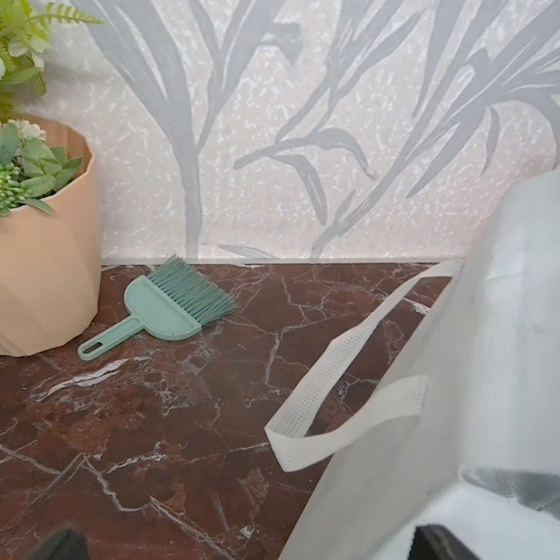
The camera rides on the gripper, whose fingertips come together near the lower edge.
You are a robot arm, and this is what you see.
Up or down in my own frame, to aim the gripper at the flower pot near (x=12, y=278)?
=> To aim directly at the flower pot near (x=12, y=278), the end effector must shift, in its own frame, down.
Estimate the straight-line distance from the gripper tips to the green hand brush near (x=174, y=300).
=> I'd put it at 439 mm.
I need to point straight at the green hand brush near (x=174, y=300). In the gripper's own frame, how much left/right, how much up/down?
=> Shift 96 mm to the left and 117 mm down.
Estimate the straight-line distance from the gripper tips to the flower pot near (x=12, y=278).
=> I'd put it at 343 mm.
